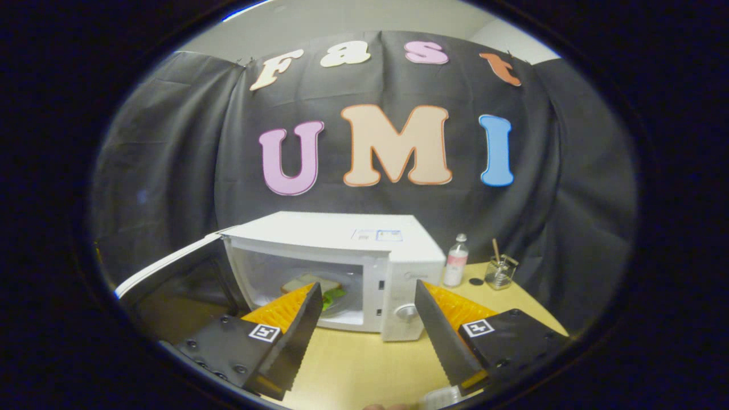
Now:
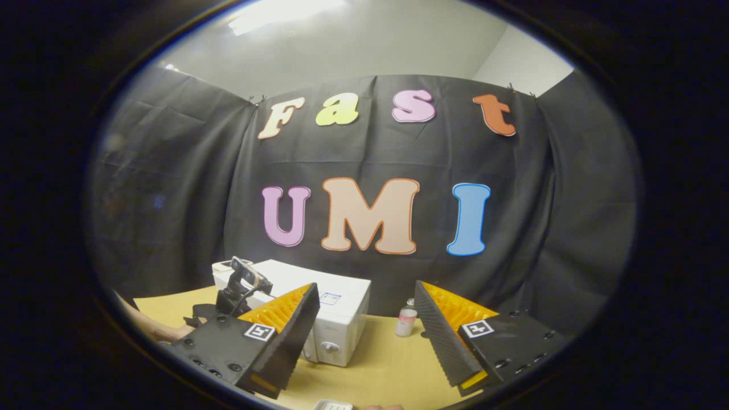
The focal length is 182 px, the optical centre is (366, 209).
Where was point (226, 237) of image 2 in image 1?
[218, 202]
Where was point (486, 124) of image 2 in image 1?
[495, 73]
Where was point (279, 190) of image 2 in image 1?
[281, 131]
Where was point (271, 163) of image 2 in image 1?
[269, 109]
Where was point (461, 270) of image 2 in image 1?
[494, 202]
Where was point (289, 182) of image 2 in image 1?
[294, 121]
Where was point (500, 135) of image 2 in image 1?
[509, 84]
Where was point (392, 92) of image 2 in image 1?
[401, 42]
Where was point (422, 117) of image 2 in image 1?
[437, 60]
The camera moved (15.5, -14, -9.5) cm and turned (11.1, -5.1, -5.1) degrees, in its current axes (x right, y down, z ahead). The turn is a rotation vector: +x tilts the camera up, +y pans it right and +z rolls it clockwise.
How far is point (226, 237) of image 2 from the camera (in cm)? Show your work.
Match in image 1: (218, 202)
Lens distortion: too large to triangulate
Depth by eye: about 81.1 cm
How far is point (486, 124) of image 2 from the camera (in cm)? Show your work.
Match in image 1: (495, 73)
Lens distortion: too large to triangulate
Depth by eye: about 56.2 cm
